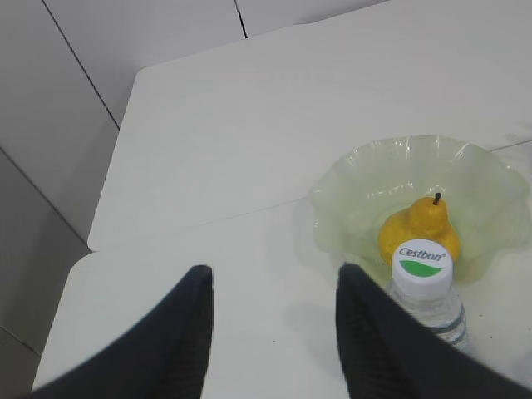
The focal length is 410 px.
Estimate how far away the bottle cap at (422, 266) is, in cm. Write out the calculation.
True size ≈ 3.3 cm
Edges: (422, 239), (422, 299)
Size in the image = 299 - 239 = 60 px
Depth = focal length * true size / size in the image = 410 * 3.3 / 60 = 22.6 cm
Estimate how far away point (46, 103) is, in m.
1.05
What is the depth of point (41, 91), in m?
1.03
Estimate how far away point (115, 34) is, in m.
0.96
